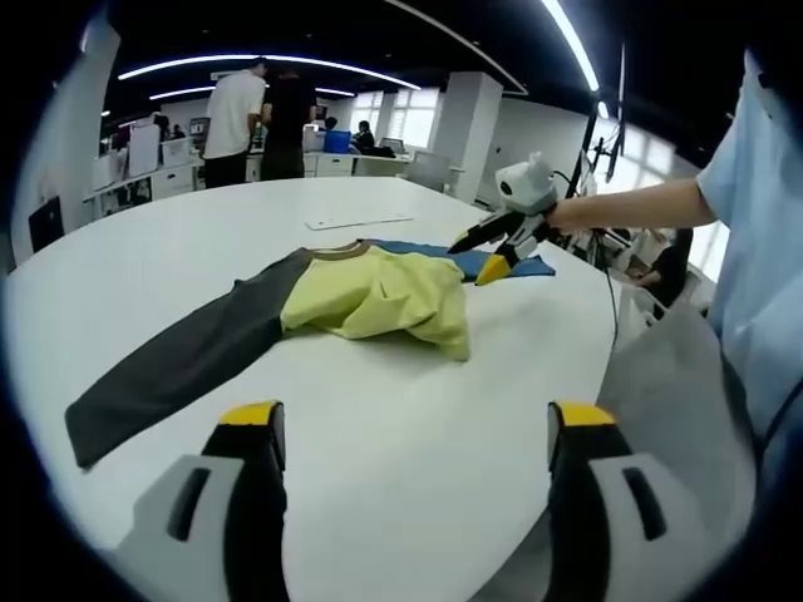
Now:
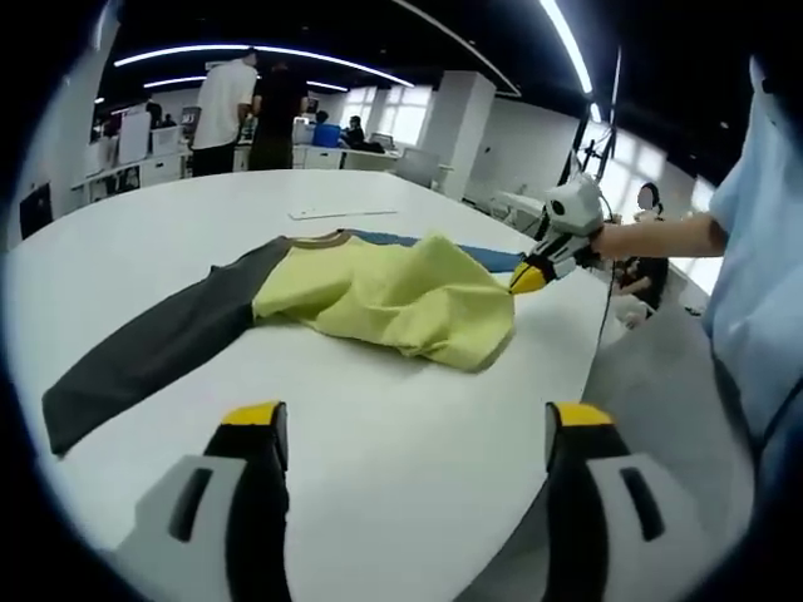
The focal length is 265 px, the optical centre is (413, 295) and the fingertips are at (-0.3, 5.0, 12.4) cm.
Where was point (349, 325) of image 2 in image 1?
[372, 331]
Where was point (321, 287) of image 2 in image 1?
[344, 297]
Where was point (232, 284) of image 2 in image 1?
[258, 297]
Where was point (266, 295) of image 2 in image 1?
[292, 307]
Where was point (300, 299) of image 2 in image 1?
[325, 309]
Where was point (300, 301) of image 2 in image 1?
[325, 311]
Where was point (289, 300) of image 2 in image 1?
[314, 311]
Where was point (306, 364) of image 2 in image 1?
[334, 372]
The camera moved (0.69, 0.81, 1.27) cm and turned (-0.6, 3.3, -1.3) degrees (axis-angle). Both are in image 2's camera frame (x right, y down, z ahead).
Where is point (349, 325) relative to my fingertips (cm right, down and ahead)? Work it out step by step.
Match in image 1: (372, 331)
Lens distortion: small
Without the rotation = (372, 331) rotated by (0.6, -3.3, 1.3) degrees = (355, 327)
Parallax in x = 355 - 349 = 6 px, too small to triangulate
Depth: about 25.0 cm
Right of the camera: about -6.2 cm
Down from the camera: about 2.9 cm
From the fingertips = (right, down, depth) - fingertips = (-6.2, 2.9, 25.0) - (-0.3, 5.0, 12.4) = (-5.9, -2.1, 12.6) cm
Between the fingers? no
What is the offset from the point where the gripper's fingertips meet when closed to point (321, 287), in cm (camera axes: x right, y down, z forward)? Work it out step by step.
Match in image 1: (344, 297)
Lens distortion: small
Without the rotation = (344, 297) rotated by (0.6, -3.3, 1.3) degrees = (327, 292)
Parallax in x = 327 - 321 = 6 px, too small to triangulate
Depth: about 26.9 cm
Right of the camera: about -9.7 cm
Down from the camera: about -0.8 cm
From the fingertips = (right, down, depth) - fingertips = (-9.7, -0.8, 26.9) - (-0.3, 5.0, 12.4) = (-9.4, -5.8, 14.5) cm
Between the fingers? no
